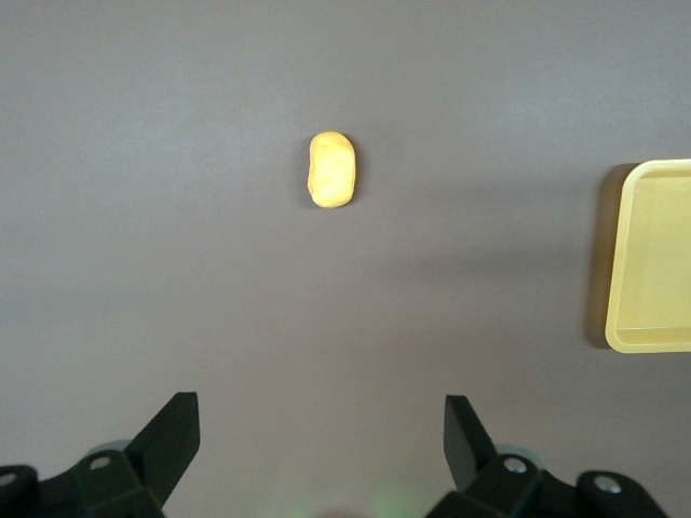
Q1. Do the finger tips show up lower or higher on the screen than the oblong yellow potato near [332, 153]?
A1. lower

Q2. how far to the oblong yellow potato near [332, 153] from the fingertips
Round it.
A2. approx. 38 centimeters

